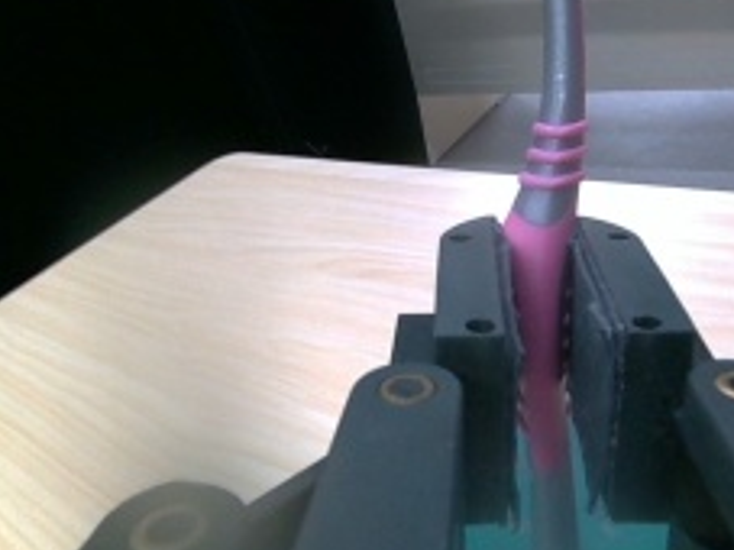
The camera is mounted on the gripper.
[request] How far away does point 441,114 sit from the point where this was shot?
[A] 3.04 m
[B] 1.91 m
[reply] [B] 1.91 m
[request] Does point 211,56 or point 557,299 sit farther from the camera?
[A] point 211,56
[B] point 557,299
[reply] [A] point 211,56
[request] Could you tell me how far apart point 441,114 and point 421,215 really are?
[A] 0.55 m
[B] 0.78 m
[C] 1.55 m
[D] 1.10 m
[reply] [C] 1.55 m
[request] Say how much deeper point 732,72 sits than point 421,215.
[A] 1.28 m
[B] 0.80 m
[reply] [B] 0.80 m
